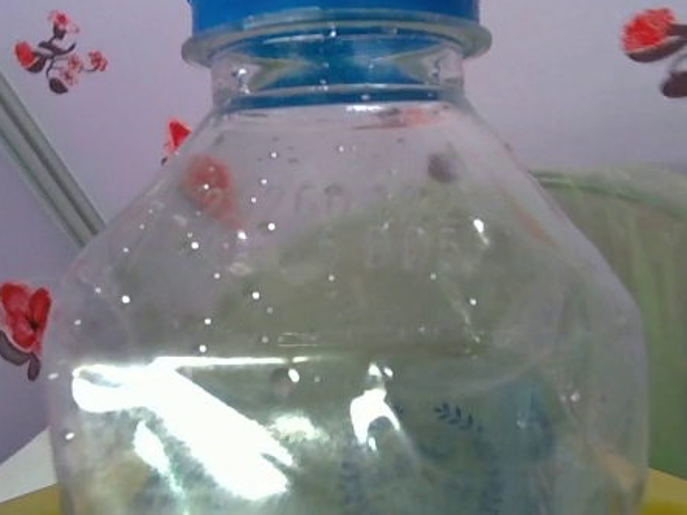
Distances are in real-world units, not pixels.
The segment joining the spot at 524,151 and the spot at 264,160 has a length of 418mm.
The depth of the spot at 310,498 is 58mm.
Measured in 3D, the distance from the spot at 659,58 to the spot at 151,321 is 410mm.
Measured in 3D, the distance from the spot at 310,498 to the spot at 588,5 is 400mm.
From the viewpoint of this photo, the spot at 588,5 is 376mm away.
